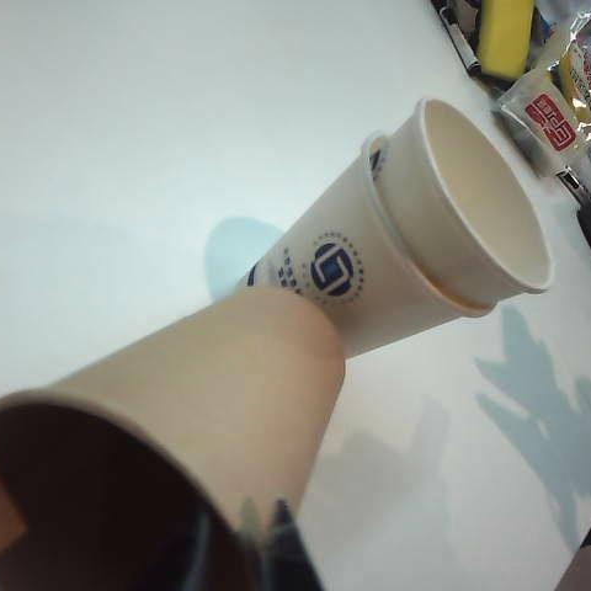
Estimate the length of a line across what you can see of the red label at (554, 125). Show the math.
Actual size ≈ 6.9 cm
Edges: (534, 99), (568, 144)
Size in pixels = √((568 - 534)² + (144 - 99)²) = 56 px
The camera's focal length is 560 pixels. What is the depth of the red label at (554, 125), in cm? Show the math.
Distance = focal length · actual size / size in pixels = 560 · 6.9 / 56 = 69.0 cm
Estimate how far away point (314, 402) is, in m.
0.149
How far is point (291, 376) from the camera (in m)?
0.145
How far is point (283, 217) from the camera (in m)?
0.292
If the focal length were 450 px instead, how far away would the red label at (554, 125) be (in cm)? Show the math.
Distance = focal length · actual size / size in pixels = 450 · 6.9 / 56 = 55.4 cm
